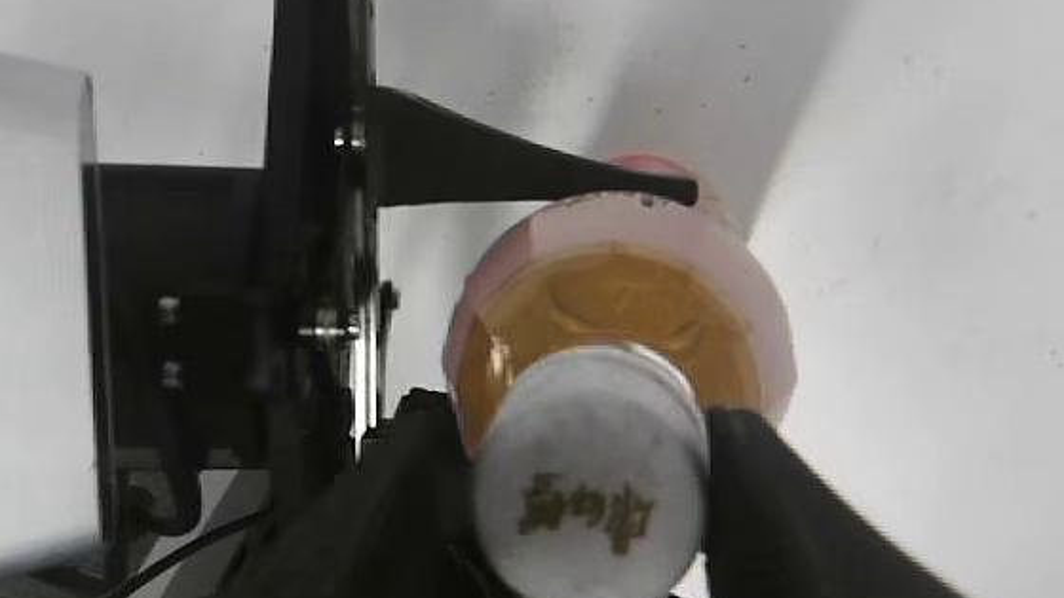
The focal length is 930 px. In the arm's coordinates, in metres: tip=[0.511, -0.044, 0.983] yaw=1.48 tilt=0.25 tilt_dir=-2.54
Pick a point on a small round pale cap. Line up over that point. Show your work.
Small round pale cap: pixel (593, 477)
Spot straight below the gripper: (573, 483)
Gap right in the picture ≈ 0.004 m
Gap up in the picture ≈ 0.004 m
Picture right, in the arm's axes = (cos(yaw), sin(yaw)) = (cos(1.48), sin(1.48)) = (0.091, 0.996)
Picture up, in the arm's axes = (-sin(yaw), cos(yaw)) = (-0.996, 0.091)
Move = gap right × picture right + gap up × picture up = 0.004 × (0.091, 0.996) + 0.004 × (-0.996, 0.091) = (-0.004, 0.004) m
Goal = tip + move = (0.511, -0.044) + (-0.004, 0.004) = (0.507, -0.040) m
Distance to move = √((-0.004)² + 0.004²) = 0.006 m
Lined up to begin with (within 0.02 m)? 0.006 < 0.02, so yes
